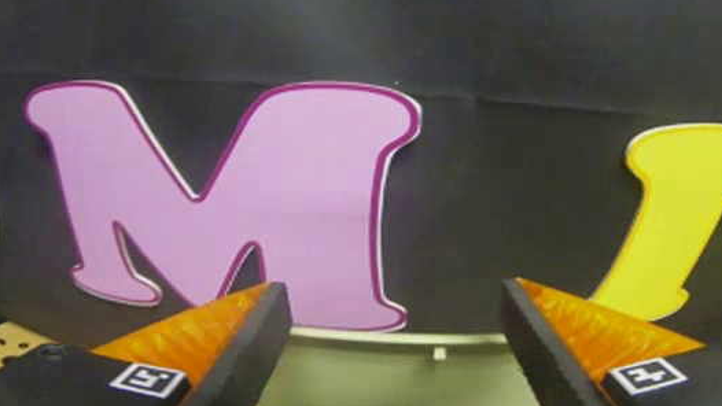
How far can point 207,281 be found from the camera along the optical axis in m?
0.38

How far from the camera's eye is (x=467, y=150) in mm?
317

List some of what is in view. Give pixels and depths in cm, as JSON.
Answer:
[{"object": "raised lid", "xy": [397, 383], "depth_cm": 21.4}]

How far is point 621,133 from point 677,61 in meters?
0.09

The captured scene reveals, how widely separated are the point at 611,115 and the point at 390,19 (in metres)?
0.20

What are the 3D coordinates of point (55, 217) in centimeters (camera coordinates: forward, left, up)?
(36.1, 30.9, -3.4)

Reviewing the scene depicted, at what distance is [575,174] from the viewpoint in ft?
1.05

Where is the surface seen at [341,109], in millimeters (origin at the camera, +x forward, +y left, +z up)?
(307, 15, 77)

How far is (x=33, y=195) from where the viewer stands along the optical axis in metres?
0.35

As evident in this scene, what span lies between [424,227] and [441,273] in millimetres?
54

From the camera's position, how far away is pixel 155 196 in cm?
34.2

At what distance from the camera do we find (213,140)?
321 millimetres

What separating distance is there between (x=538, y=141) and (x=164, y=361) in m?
0.30

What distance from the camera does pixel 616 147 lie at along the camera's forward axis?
0.31 m

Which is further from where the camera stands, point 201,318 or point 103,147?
point 103,147

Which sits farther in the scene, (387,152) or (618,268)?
(618,268)

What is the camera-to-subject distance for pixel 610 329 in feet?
0.35
